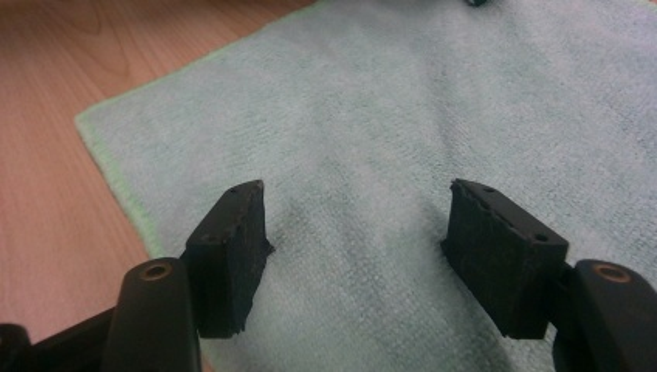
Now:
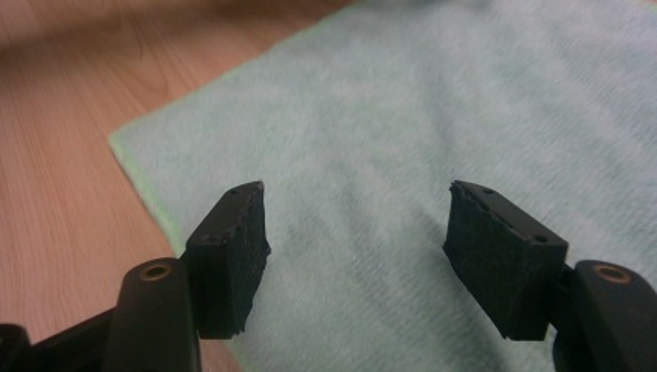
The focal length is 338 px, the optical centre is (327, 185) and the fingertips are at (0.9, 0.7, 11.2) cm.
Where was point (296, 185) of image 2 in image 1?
[287, 183]
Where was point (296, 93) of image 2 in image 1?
[289, 81]
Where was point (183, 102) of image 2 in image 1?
[163, 83]
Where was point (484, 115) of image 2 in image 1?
[486, 115]
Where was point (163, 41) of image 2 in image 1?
[125, 15]
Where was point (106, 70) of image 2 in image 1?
[56, 44]
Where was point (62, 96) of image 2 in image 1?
[4, 73]
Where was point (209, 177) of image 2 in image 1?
[191, 171]
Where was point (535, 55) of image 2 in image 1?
[540, 51]
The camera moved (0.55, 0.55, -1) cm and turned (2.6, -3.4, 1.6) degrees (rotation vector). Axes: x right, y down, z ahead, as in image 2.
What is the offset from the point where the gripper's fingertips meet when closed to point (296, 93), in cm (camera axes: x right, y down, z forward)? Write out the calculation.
In image 1: (289, 81)
Lens distortion: small
Without the rotation = (289, 81) rotated by (-2.6, 3.4, -1.6) degrees = (307, 99)
Disparity in x = 307 - 296 = 11 px
Pixels from centre = 307 - 327 = -20 px
Depth = (focal length * move right - pixels from centre * move ahead) / disparity = (338 * 0.55 - (-20) * (-1)) / 11 = (185.9 - 20) / 11 = 165.9 / 11 = 15.1 cm
Right of the camera = (x - centre x) * depth / focal length = (296 - 327) * 15.1 / 338 = -1.4 cm
Down from the camera = (y - centre y) * depth / focal length = (93 - 185) * 15.1 / 338 = -4.1 cm
Offset = (right, down, depth) - fingertips = (-1.4, -4.1, 15.1) - (0.9, 0.7, 11.2) = (-2.3, -4.8, 3.9) cm
Would the fingertips close on that exact spot? no
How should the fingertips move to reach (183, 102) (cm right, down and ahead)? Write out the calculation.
In image 1: (163, 83)
Lens distortion: small
Without the rotation = (163, 83) rotated by (-2.6, 3.4, -1.6) degrees = (186, 106)
Disparity in y = 106 - 102 = 4 px, too small to triangulate
Estimated depth ≈ 16.5 cm
Right of the camera = (x - centre x) * depth / focal length = (183 - 327) * 16.5 / 338 = -7.0 cm
Down from the camera = (y - centre y) * depth / focal length = (102 - 185) * 16.5 / 338 = -4.1 cm
Offset = (right, down, depth) - fingertips = (-7.0, -4.1, 16.5) - (0.9, 0.7, 11.2) = (-7.9, -4.8, 5.3) cm
Would the fingertips close on that exact spot? no
